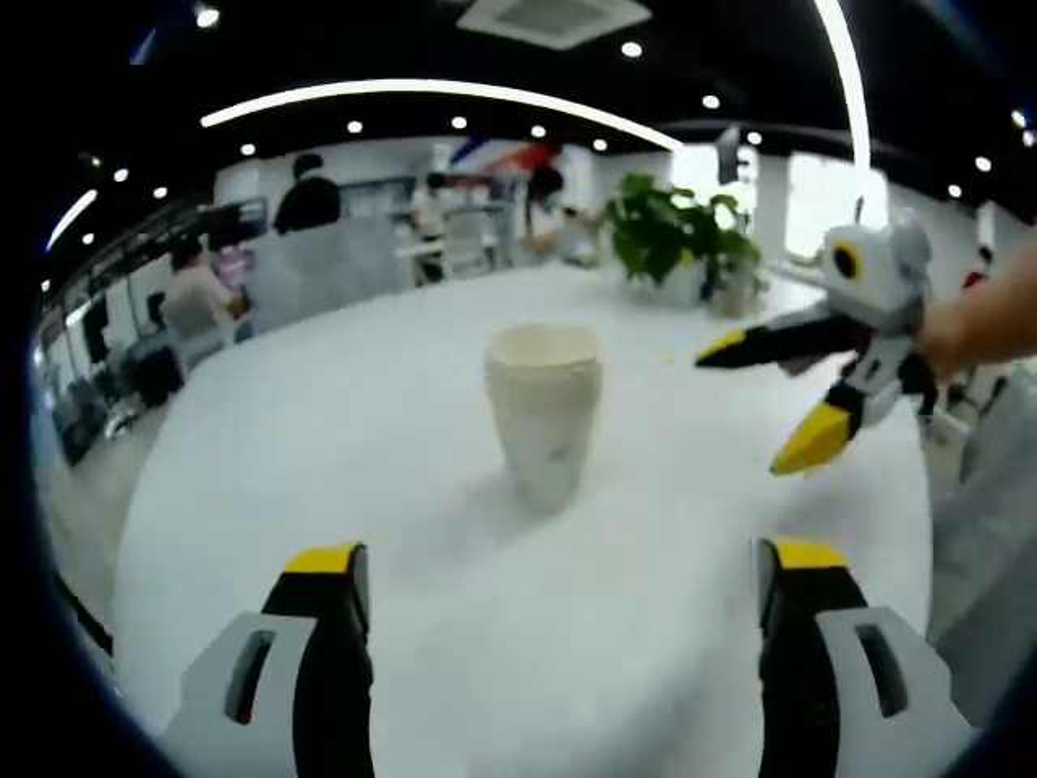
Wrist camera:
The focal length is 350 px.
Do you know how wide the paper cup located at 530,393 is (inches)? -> 2.3 inches or so.
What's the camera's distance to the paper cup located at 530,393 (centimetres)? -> Depth: 18.2 centimetres.
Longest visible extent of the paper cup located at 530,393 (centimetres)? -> About 12.7 centimetres.
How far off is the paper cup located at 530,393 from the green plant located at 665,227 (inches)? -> Best guess: 23.2 inches.
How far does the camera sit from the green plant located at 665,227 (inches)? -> Close to 23.8 inches.
